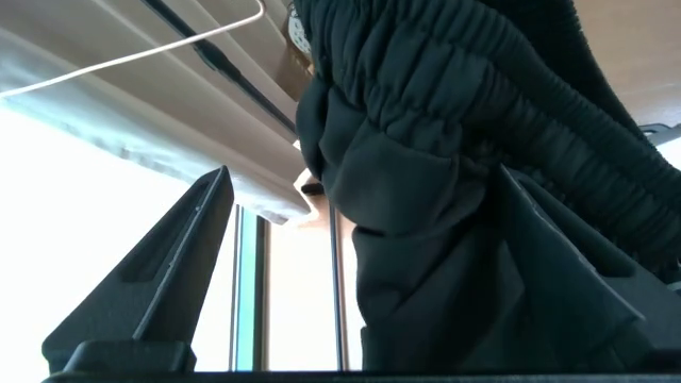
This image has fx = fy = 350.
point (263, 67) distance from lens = 39.4 in
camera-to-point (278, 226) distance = 53.7 in
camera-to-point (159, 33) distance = 26.1 in
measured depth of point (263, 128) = 39.1 in
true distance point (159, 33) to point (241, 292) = 36.8 in
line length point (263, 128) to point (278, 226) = 19.2 in
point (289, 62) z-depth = 45.1 in
